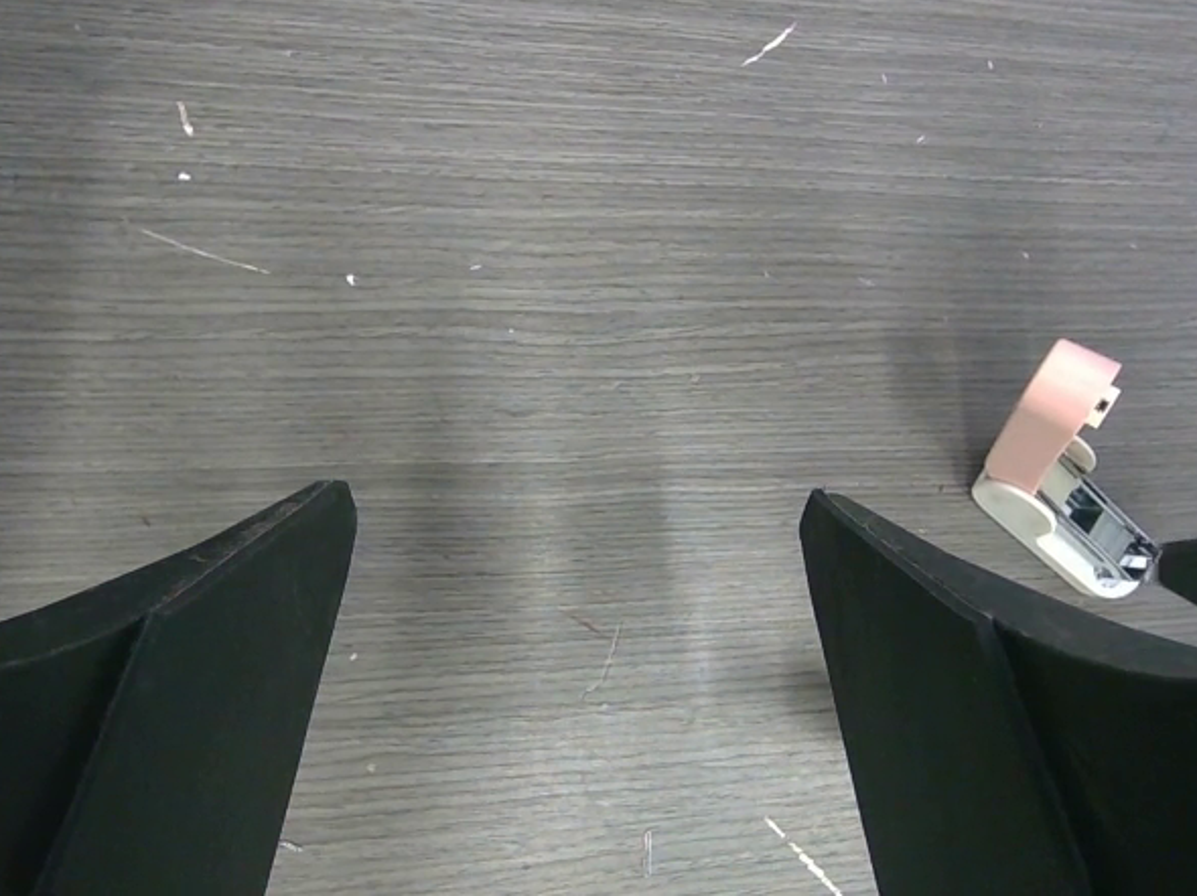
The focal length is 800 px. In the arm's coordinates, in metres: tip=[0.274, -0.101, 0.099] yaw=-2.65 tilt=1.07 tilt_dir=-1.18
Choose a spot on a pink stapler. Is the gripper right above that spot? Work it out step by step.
Pink stapler: pixel (1035, 489)
Spot straight below the gripper: (526, 522)
Error right in the picture: about 0.146 m
Error up in the picture: about 0.010 m
Picture right, in the arm's axes = (cos(yaw), sin(yaw)) = (cos(-2.65), sin(-2.65)) = (-0.882, -0.472)
Picture up, in the arm's axes = (-sin(yaw), cos(yaw)) = (0.472, -0.882)
Move = error right * picture right + error up * picture up = 0.146 * (-0.882, -0.472) + 0.010 * (0.472, -0.882) = (-0.124, -0.078) m
New position = tip + move = (0.274, -0.101) + (-0.124, -0.078) = (0.150, -0.179) m
Length of the move = sqrt((-0.124)^2 + (-0.078)^2) = 0.146 m
Lined up (within 0.02 m)? 0.146 >= 0.02, so no
